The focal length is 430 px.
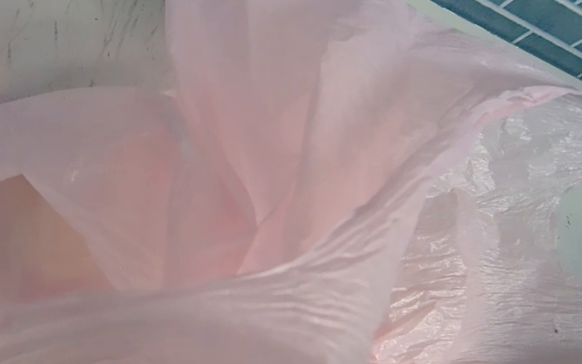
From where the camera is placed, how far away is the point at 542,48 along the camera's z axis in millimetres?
644

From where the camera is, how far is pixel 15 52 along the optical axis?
0.876 feet

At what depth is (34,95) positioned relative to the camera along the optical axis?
0.867ft

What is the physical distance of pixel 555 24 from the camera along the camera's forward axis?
0.611 m
